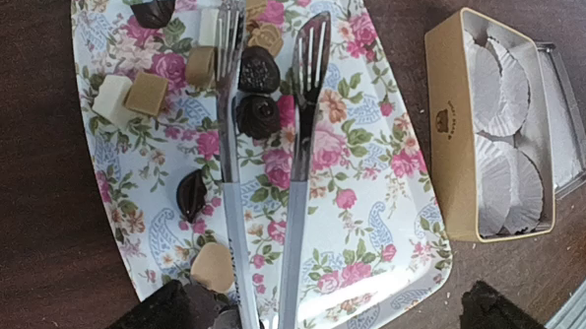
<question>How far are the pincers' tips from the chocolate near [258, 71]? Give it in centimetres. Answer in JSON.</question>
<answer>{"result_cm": 14.3}</answer>
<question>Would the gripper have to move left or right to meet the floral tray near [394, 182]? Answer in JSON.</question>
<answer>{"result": "right"}</answer>
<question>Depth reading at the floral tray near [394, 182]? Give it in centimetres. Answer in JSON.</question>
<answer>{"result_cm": 24.4}</answer>
